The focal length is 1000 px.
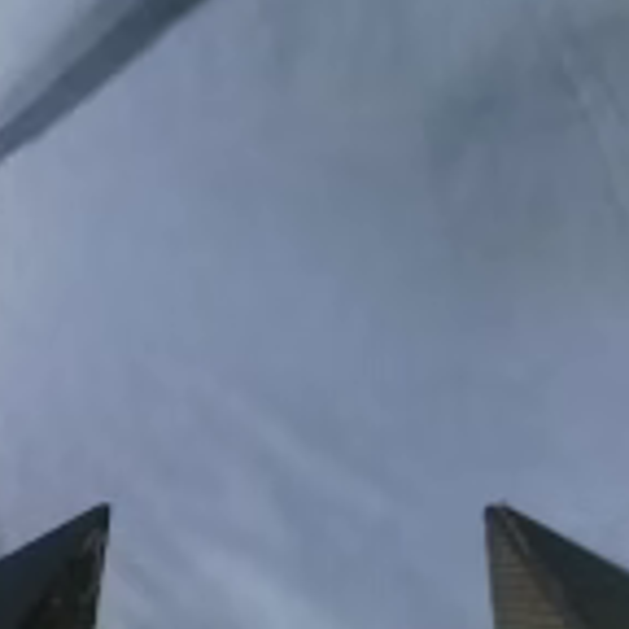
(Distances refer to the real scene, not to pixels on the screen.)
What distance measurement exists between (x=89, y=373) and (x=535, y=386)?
0.17 metres

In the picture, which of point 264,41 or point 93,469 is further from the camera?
point 93,469

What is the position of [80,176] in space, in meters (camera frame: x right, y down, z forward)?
(-0.075, -0.044, 0.323)

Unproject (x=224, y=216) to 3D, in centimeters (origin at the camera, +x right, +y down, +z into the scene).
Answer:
(-2.6, -2.8, 28.9)

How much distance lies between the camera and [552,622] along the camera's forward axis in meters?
0.16

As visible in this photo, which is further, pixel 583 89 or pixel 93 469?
pixel 93 469

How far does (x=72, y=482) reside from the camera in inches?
14.73

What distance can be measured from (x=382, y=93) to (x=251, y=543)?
0.15 metres

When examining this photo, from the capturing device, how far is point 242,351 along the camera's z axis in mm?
300

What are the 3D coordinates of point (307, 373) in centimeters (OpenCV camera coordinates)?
(-0.2, 1.7, 28.7)

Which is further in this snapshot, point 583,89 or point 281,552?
point 281,552

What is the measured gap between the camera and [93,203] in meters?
0.32

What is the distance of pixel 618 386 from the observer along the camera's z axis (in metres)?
0.23

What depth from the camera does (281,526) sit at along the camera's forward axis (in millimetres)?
311

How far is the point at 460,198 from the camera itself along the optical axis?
9.51 inches

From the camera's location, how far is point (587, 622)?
14.8cm

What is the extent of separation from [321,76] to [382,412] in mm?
91

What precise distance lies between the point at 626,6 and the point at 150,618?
10.57 inches

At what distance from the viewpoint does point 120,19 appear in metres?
0.29

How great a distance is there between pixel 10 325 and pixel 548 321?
214 mm

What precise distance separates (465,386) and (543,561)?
93mm
